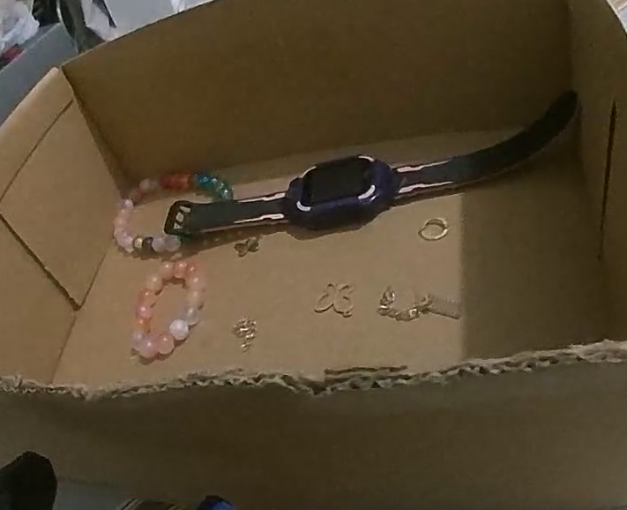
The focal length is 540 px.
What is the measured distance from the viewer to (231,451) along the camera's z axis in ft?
0.431

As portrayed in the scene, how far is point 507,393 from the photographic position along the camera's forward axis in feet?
0.284

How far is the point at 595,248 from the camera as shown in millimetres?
219

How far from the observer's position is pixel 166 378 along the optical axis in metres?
0.258

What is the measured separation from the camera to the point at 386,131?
0.308 metres

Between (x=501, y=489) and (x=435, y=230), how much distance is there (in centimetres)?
14.8

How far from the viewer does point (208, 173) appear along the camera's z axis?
1.164ft

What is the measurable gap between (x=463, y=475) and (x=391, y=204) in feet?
0.573

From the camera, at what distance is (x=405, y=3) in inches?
9.84

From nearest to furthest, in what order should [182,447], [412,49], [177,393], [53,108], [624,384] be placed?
1. [624,384]
2. [177,393]
3. [182,447]
4. [412,49]
5. [53,108]

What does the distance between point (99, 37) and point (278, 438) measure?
220.1 centimetres

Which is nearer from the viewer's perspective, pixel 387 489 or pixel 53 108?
pixel 387 489

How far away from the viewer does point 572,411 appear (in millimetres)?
89

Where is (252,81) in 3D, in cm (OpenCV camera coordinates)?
(-3.8, -9.9, 30.1)

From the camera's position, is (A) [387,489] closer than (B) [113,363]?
Yes

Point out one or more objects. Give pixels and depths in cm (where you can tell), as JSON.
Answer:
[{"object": "small pink bead bracelet", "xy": [166, 310]}, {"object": "purple smartwatch", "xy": [342, 192], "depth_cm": 27.7}, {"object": "open cardboard box", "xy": [373, 438], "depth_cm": 11.0}, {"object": "gold ring", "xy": [432, 228]}, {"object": "long multicoloured bead bracelet", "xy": [144, 221]}]

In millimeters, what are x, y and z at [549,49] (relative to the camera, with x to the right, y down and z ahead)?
(112, -110, 245)

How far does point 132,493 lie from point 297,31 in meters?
0.234
